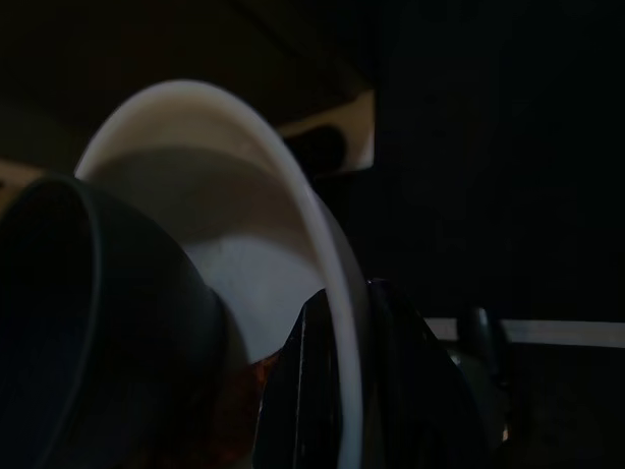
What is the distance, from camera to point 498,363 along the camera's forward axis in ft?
1.826

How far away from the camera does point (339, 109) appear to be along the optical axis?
792 millimetres

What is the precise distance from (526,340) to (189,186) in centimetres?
57.1

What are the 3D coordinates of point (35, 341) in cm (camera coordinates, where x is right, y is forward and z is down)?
(-9.1, 13.6, 3.5)

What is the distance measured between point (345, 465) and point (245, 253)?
3.28 inches

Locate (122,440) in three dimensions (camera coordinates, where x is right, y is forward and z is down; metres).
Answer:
(-0.046, 0.100, 0.049)

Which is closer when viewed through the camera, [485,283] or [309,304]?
[309,304]

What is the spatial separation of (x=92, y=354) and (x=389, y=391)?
5.9 cm

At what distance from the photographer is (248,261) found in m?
0.140

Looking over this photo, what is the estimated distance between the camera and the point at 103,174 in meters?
0.136

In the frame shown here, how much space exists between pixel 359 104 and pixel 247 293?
0.687m

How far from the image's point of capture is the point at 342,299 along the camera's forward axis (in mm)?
76

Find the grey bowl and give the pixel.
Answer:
[81,328]

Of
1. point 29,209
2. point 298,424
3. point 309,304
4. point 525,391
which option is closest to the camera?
point 298,424

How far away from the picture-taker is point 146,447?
111 millimetres

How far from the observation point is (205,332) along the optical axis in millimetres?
121

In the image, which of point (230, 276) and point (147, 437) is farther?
point (230, 276)

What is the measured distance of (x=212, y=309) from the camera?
129 millimetres
